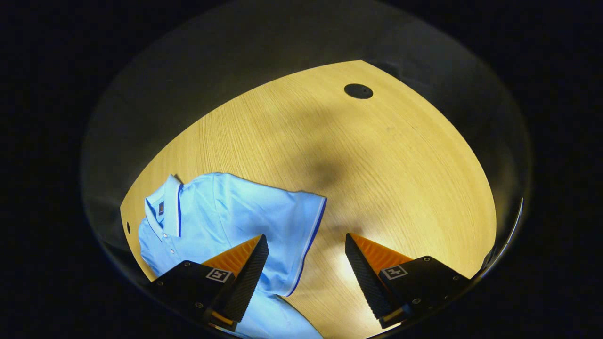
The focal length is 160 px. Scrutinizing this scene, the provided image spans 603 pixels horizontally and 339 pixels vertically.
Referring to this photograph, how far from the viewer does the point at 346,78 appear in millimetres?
231

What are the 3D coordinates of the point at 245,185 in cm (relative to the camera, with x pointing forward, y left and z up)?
(18.7, 7.5, -1.8)

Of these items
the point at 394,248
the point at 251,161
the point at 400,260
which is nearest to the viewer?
the point at 400,260

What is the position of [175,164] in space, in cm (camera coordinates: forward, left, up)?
(23.1, 26.4, 2.1)

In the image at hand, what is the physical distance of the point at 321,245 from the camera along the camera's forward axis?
0.491 ft

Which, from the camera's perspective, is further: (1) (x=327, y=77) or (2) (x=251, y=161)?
(1) (x=327, y=77)

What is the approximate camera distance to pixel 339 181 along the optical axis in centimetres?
17.1

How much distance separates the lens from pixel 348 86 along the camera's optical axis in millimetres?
220

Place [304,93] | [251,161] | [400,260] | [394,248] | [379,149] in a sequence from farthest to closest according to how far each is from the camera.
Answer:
[304,93]
[251,161]
[379,149]
[394,248]
[400,260]

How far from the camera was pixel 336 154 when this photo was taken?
18.2 centimetres

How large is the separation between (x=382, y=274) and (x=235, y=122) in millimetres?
291

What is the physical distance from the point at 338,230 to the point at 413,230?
96 mm

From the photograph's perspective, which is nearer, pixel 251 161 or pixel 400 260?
pixel 400 260

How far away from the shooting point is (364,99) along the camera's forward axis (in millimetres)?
206

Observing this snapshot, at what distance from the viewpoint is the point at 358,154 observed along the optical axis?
0.582 feet

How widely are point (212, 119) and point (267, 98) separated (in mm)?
124

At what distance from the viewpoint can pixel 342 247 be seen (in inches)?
5.70

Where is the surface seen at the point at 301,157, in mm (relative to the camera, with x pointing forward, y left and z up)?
(189, 1, 22)

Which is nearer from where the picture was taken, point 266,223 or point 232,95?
point 266,223

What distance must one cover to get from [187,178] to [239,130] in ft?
0.440

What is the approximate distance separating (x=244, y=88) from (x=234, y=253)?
33.2 cm

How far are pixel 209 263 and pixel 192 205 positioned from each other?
0.475ft

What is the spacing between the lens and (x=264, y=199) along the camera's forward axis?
178mm
